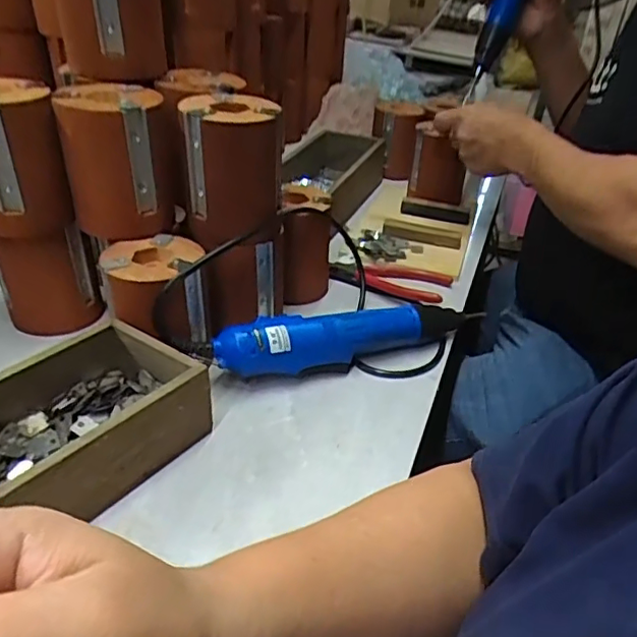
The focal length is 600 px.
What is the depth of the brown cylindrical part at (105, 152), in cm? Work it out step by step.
Edge pixels: (112, 83), (112, 242)
Real size across the line of sight ≈ 12.8 cm
Size in the image = 242 − 83 = 159 px
Distance from the camera = focal length × real size ÷ size in the image = 600 × 12.8 ÷ 159 = 48.3 cm
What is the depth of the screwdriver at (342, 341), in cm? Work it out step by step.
Edge pixels: (212, 341), (468, 319)
Real size across the line of sight ≈ 23.2 cm
Size in the image = √((468 − 212)² + (341 − 319)²) = 257 px
Distance from the camera = focal length × real size ÷ size in the image = 600 × 23.2 ÷ 257 = 54.2 cm
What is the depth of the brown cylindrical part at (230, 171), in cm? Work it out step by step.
Edge pixels: (212, 93), (212, 248)
Real size across the line of sight ≈ 12.8 cm
Size in the image = 248 − 93 = 155 px
Distance from the camera = focal length × real size ÷ size in the image = 600 × 12.8 ÷ 155 = 49.5 cm
